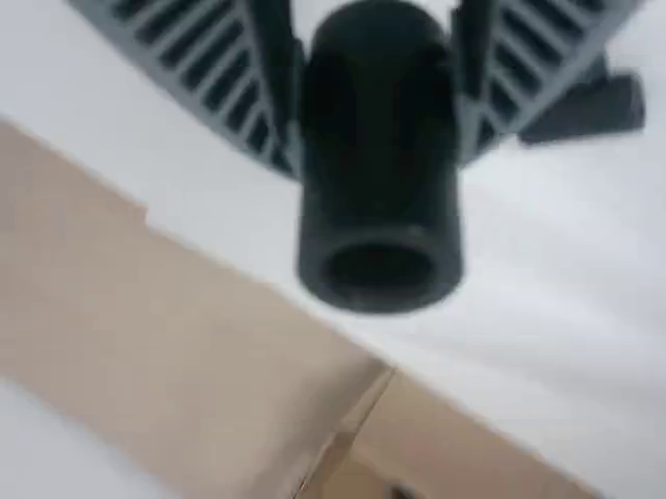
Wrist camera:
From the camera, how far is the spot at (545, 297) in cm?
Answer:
Close to 35.8cm.
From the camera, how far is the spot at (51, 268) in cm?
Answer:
Close to 30.6cm.
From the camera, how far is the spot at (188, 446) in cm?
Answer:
Close to 26.4cm.
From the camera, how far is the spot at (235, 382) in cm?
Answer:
Close to 28.8cm.
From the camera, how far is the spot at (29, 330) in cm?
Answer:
Close to 28.2cm.
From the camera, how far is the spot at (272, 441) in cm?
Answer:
Close to 27.4cm.
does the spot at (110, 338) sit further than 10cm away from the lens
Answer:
yep
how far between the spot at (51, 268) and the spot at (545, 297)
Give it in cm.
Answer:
Around 34.7cm.
